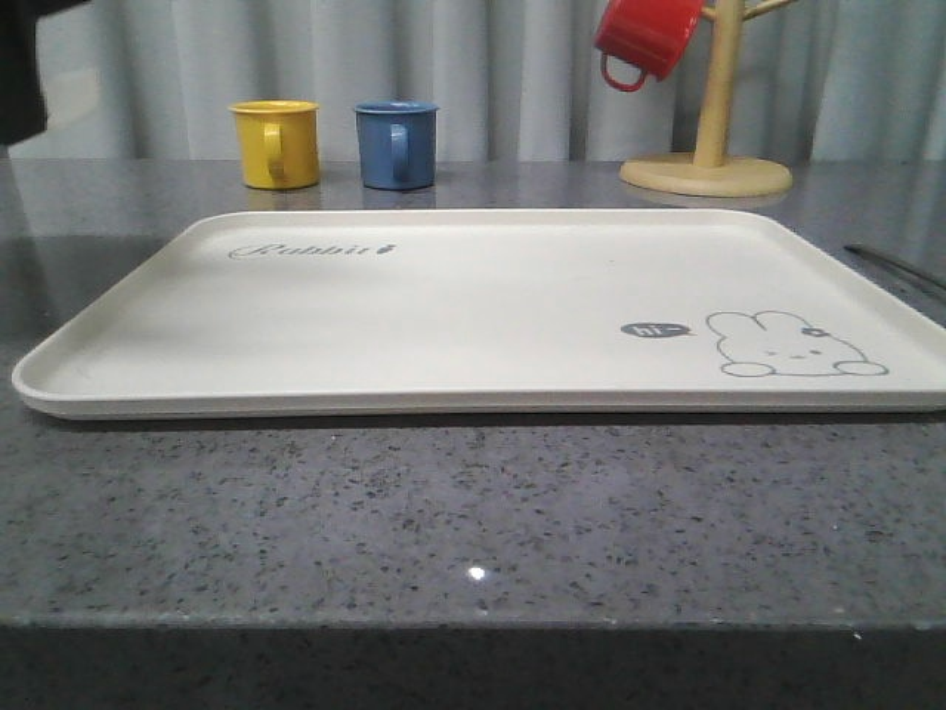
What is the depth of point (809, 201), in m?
0.784
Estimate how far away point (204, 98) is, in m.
0.748
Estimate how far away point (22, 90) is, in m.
0.303
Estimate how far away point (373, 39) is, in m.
0.738
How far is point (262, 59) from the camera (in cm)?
76.9
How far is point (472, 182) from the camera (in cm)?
78.2
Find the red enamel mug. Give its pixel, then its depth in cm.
(651, 36), 60.5 cm
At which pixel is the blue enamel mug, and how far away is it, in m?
(395, 138), 0.604 m
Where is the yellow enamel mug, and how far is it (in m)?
(277, 139), 0.600 m
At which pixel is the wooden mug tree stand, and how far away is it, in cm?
(707, 172), 66.2 cm
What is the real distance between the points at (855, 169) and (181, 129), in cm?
74.2
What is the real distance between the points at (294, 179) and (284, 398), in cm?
41.9
